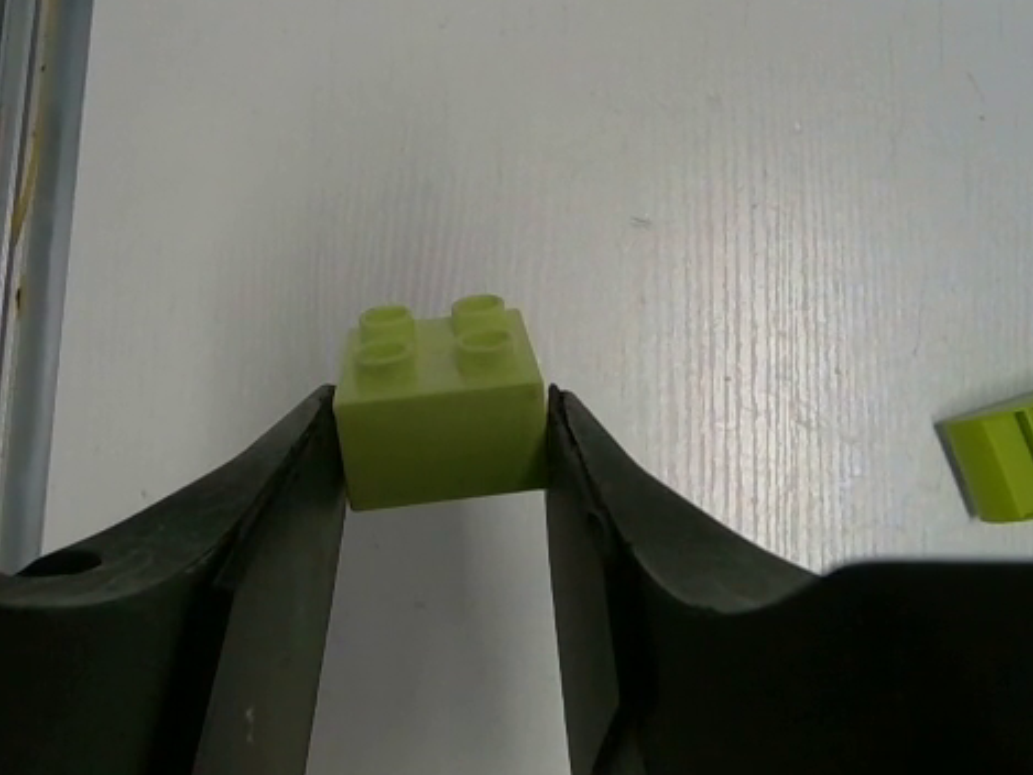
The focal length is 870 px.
To fit around the lime brick seen at (443,399), the fingers should spread 3 centimeters.
